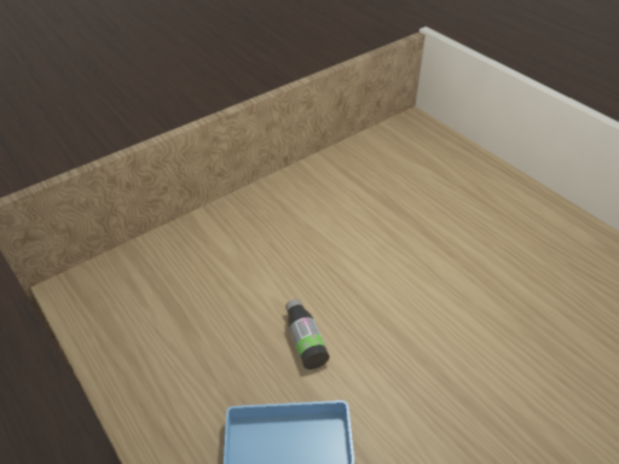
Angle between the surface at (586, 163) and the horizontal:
90°
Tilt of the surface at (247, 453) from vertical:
90°
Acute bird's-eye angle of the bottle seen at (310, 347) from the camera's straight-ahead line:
19°
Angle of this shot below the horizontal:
45°
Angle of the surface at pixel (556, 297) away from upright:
90°
